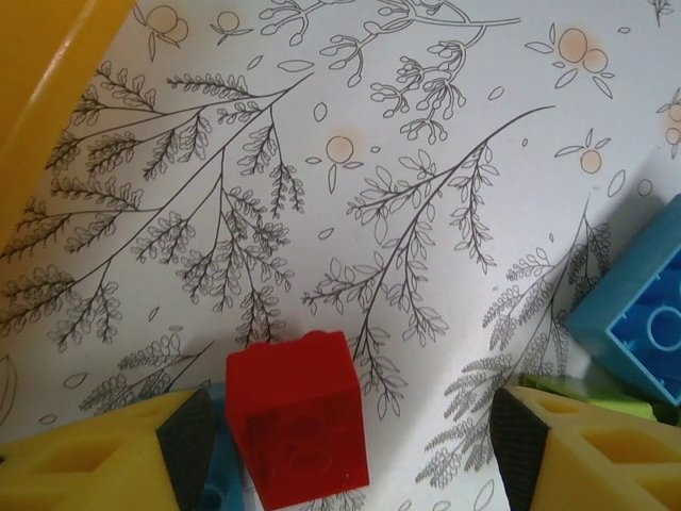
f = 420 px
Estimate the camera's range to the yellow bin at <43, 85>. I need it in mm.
94 mm
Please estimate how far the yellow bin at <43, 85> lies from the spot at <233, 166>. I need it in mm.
51 mm
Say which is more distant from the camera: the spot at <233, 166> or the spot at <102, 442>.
the spot at <233, 166>
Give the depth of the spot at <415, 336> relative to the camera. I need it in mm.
135 mm
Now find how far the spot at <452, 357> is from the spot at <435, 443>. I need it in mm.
28 mm
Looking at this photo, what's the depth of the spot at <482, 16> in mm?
144 mm
